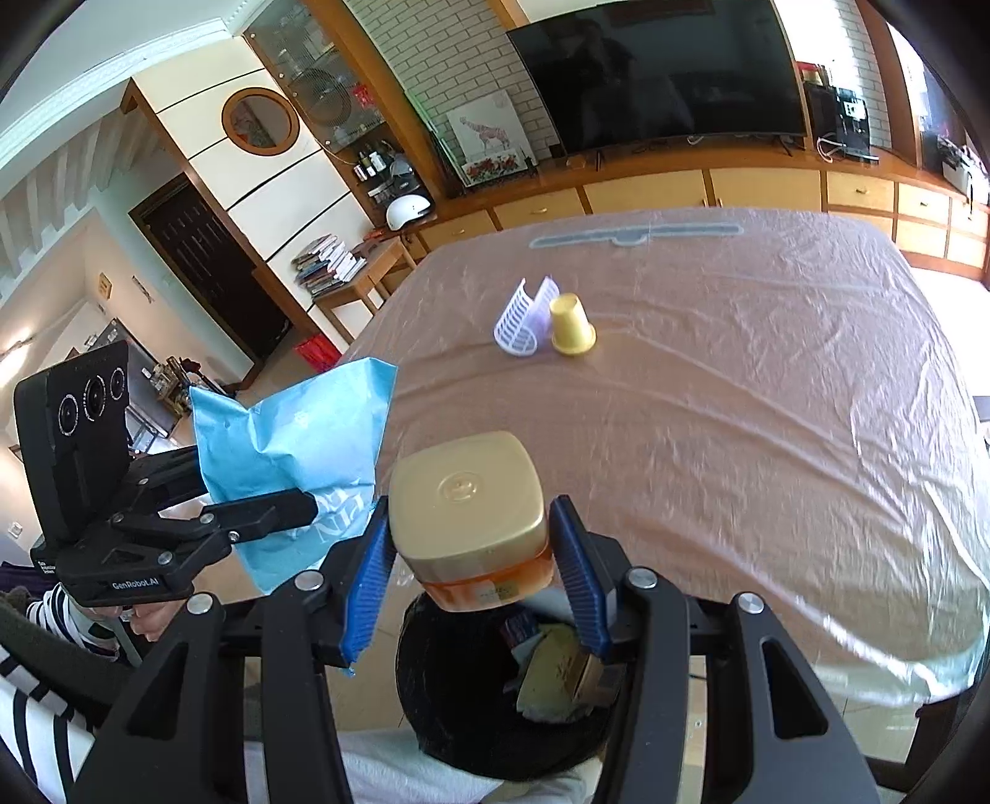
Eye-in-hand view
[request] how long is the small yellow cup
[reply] 5 cm
